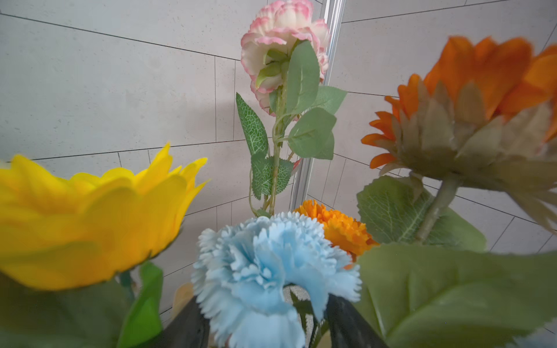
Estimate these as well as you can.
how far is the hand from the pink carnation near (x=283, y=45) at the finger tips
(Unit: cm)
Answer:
About 15.0 cm
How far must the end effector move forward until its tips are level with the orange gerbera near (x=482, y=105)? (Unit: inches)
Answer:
About 0.6 in
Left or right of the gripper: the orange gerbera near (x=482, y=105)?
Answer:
Right
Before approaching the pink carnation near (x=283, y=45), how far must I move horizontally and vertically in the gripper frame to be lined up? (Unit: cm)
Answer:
0.8 cm to the right, then 10.6 cm up
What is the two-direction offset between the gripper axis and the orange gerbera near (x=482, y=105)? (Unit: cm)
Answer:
8.0 cm to the right, then 7.8 cm up
